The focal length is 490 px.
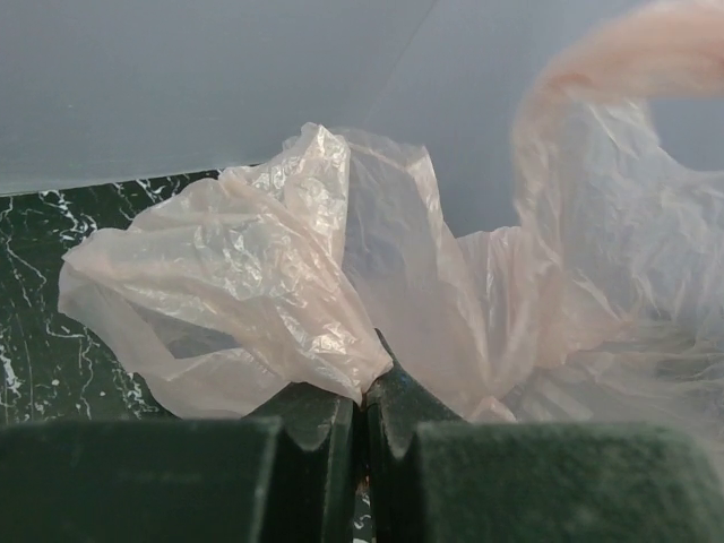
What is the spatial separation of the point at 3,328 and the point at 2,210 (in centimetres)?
16.2

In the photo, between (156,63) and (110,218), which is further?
(110,218)

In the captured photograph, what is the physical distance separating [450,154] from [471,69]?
0.464 feet

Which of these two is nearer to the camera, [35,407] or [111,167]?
[35,407]

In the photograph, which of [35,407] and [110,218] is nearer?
[35,407]

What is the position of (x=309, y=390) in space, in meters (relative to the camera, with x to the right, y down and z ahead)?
(-0.010, 0.023, 0.094)

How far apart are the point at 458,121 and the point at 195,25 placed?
1.449 feet

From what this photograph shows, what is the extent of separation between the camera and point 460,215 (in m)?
0.876

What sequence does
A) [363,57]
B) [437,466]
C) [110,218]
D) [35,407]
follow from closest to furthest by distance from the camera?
[437,466]
[35,407]
[110,218]
[363,57]

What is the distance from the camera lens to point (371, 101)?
946 millimetres

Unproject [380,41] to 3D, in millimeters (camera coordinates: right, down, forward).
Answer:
(32, -389, 827)

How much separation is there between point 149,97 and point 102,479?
2.343 feet

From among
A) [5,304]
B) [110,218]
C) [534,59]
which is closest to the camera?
[5,304]

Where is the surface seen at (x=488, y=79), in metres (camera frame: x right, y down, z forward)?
(0.204, -0.309, 0.786)

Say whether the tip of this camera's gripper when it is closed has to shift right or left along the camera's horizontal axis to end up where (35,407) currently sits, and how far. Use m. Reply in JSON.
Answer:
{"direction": "left", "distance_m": 0.342}

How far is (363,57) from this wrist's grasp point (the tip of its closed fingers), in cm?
78.5

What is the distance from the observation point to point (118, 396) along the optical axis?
22.00 inches

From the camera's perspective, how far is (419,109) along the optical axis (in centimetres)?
88.4

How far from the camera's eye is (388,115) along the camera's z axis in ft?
3.069

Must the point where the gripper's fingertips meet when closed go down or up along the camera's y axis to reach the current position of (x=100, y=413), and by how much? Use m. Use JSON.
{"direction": "down", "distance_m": 0.138}

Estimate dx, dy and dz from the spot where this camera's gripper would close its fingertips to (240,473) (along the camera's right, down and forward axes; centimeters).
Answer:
(-0.7, -0.6, -11.8)

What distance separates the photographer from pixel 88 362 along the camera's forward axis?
22.12 inches

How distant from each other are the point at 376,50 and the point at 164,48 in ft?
1.215

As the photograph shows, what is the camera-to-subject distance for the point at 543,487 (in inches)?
1.20

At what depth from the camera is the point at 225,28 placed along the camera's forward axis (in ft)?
2.073

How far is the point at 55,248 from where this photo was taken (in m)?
0.614

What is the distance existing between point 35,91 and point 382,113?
57.4 centimetres
